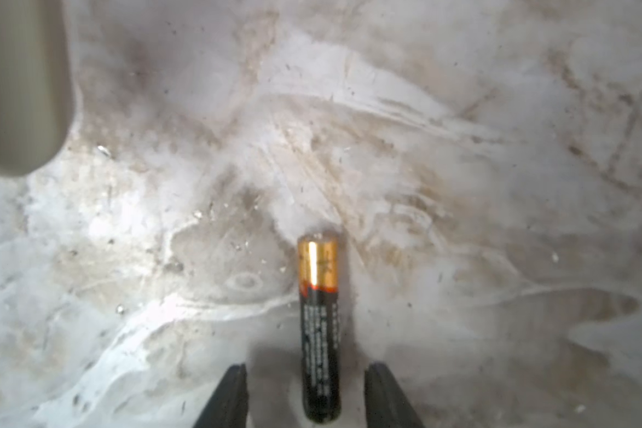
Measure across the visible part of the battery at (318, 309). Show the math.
Real size ~ 4.6 cm
Edges: (318, 234), (320, 423)
Size in pixels = sqrt((320 - 318)**2 + (423 - 234)**2) = 189 px
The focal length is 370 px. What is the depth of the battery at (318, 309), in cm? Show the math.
Distance from the camera = focal length * real size / size in pixels = 370 * 4.6 / 189 = 9.0 cm
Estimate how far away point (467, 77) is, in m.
0.101
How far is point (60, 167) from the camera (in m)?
0.099
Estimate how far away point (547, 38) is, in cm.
10.1
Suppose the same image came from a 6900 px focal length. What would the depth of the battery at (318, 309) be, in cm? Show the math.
Distance from the camera = focal length * real size / size in pixels = 6900 * 4.6 / 189 = 167.9 cm
